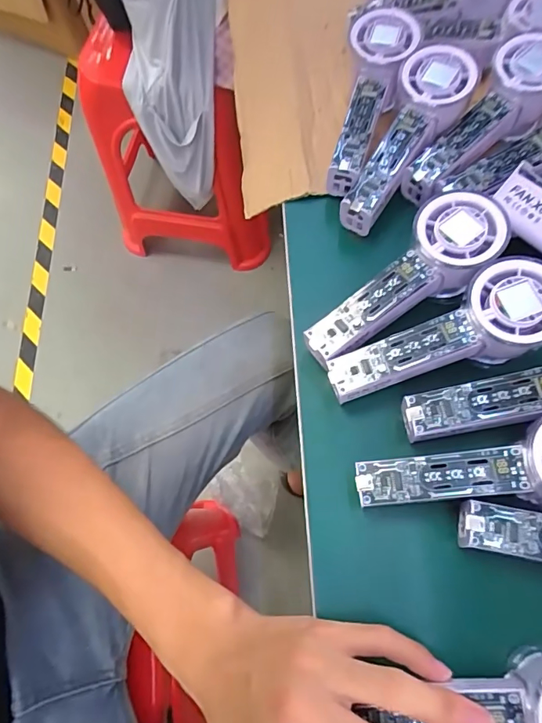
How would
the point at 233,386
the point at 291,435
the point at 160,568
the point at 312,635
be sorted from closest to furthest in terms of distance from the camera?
the point at 312,635 < the point at 160,568 < the point at 233,386 < the point at 291,435

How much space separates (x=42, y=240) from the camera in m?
1.402

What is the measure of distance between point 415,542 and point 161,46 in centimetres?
96.1

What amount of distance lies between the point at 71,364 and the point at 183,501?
1103mm

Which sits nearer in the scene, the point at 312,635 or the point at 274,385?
the point at 312,635

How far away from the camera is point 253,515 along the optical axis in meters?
1.005

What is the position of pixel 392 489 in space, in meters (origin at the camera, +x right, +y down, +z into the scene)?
(0.070, 0.073, 0.264)

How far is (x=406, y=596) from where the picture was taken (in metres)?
0.297

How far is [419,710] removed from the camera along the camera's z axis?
0.209m

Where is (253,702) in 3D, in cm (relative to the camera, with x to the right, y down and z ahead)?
(-0.9, 16.9, 23.0)

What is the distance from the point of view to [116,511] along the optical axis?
31.7 centimetres

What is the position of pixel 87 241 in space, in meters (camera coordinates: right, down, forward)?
(-0.527, -0.343, 1.326)

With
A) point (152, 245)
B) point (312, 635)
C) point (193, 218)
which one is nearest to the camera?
point (312, 635)

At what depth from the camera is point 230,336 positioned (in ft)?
1.855

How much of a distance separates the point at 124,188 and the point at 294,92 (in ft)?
2.546

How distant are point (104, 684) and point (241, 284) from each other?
101.7 centimetres

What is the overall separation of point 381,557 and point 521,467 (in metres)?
0.108

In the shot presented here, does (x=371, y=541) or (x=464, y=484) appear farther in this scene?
(x=371, y=541)

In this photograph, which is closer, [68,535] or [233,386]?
[68,535]

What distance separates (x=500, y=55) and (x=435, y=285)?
0.643 ft

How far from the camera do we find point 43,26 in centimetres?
156.9

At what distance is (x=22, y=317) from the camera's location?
4.212 feet

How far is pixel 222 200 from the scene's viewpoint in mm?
1074
